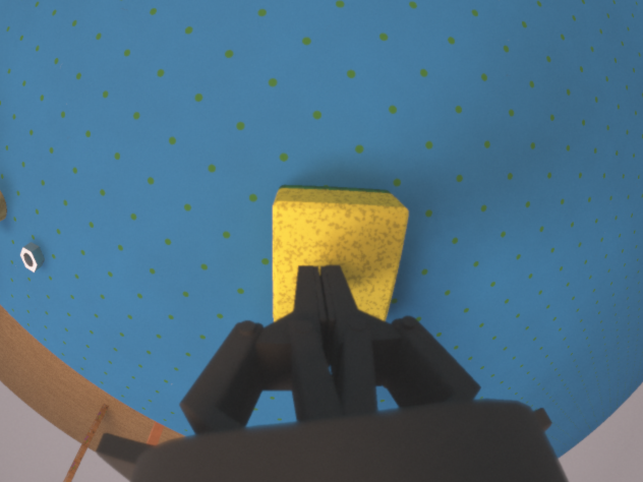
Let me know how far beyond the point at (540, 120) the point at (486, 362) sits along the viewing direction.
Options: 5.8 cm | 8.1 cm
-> 8.1 cm
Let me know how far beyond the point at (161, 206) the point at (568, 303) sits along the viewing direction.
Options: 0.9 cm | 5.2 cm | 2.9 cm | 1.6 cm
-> 5.2 cm
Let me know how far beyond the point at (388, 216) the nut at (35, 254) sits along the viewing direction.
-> 2.2 cm
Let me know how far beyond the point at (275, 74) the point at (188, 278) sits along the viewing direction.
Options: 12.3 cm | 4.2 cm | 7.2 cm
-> 4.2 cm
